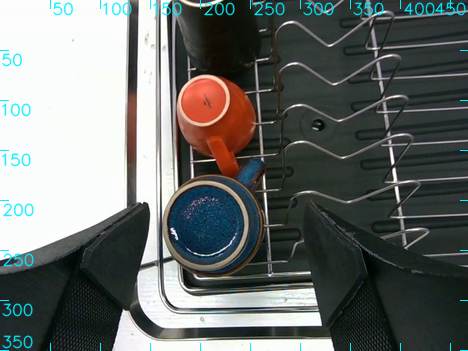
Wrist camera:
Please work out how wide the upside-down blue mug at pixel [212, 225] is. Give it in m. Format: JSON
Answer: {"result_m": 0.058}
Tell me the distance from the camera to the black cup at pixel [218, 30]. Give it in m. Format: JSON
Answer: {"result_m": 0.206}
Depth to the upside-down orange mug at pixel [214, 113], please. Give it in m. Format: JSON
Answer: {"result_m": 0.199}
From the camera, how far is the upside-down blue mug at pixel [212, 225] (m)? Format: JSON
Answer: {"result_m": 0.161}
